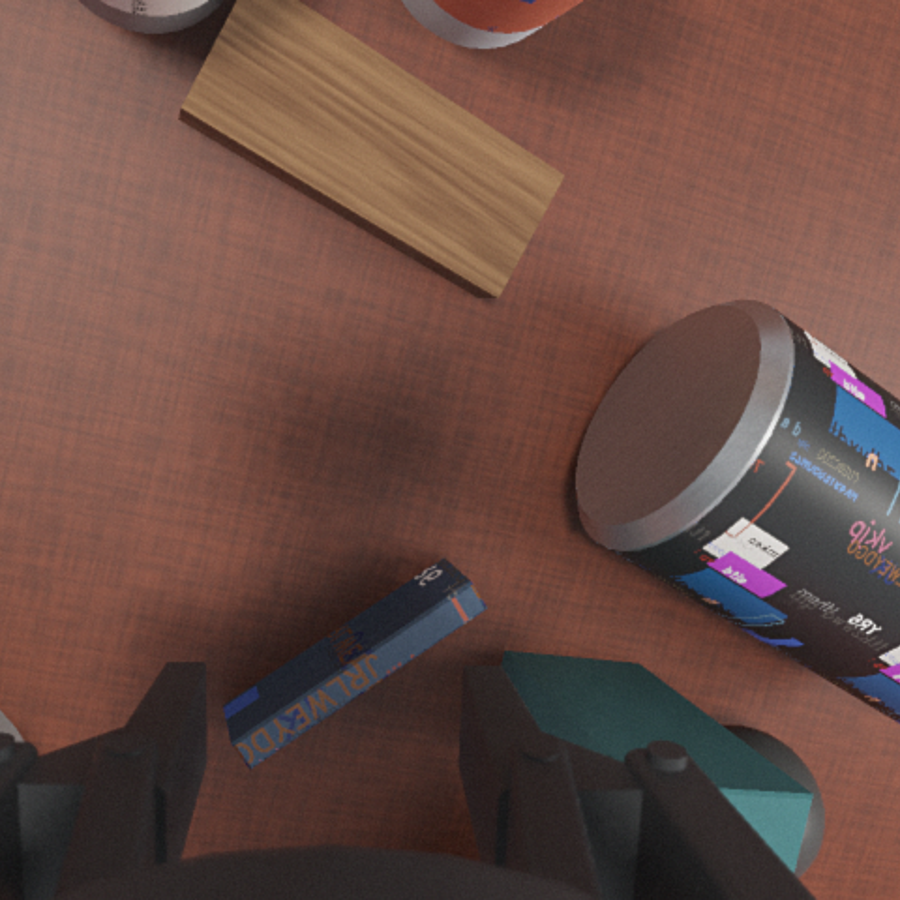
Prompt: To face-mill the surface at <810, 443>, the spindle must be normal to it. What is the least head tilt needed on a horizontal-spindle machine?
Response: About 80 degrees.

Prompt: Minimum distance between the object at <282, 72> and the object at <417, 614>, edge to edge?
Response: About 67 mm.

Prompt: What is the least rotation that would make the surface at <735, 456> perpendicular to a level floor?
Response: About 45 degrees.

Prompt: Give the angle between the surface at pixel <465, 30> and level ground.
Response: About 90 degrees.

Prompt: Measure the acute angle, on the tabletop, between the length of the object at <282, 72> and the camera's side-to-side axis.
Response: About 30 degrees.

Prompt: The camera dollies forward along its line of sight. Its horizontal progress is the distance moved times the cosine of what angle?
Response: About 70 degrees.

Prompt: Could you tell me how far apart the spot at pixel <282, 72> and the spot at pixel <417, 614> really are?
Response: About 127 mm.

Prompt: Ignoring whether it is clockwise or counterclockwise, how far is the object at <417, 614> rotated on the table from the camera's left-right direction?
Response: About 30 degrees.

